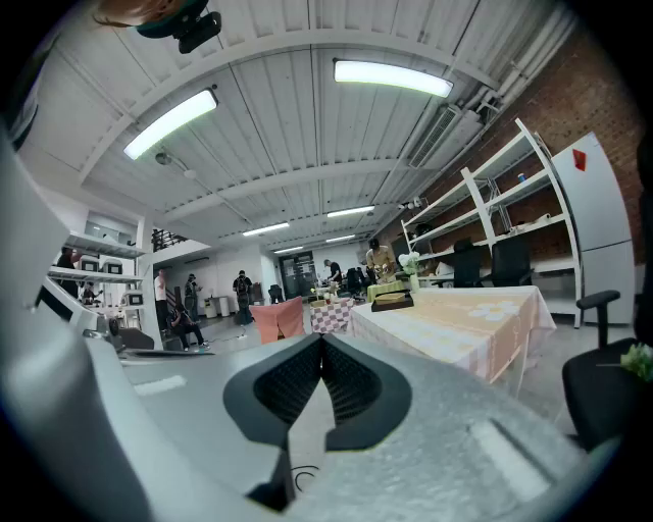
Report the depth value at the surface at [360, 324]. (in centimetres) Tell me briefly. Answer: The camera sees the surface at [360, 324] at a depth of 79.9 cm.
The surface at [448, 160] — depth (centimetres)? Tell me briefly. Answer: The surface at [448, 160] lies at roughly 204.3 cm from the camera.
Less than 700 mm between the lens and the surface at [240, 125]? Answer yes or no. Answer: no
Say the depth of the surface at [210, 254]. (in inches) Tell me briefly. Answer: Relative to the camera, the surface at [210, 254] sits at a depth of 199.2 in.
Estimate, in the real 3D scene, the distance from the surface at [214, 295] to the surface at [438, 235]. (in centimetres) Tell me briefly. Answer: Straight-line distance, the surface at [214, 295] to the surface at [438, 235]: 700.2 cm.
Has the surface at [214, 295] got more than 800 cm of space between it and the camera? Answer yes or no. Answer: no
